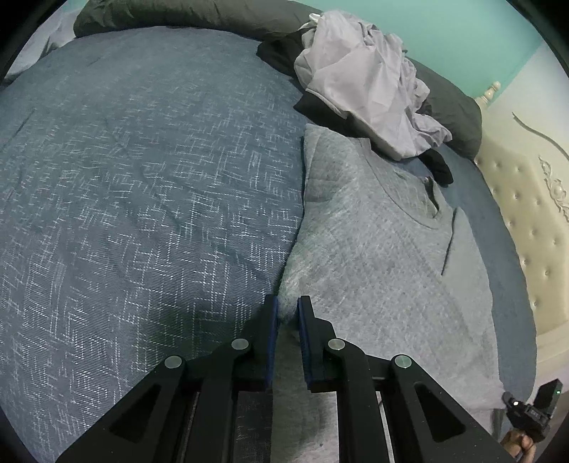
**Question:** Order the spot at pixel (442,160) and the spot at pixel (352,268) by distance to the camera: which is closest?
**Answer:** The spot at pixel (352,268)

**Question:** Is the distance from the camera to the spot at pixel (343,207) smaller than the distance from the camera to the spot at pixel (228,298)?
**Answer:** No

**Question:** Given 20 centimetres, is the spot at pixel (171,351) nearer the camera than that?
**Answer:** Yes

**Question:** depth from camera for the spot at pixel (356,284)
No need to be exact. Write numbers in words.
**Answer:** Sixteen centimetres

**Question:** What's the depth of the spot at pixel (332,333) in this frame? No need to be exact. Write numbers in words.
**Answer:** Nine centimetres

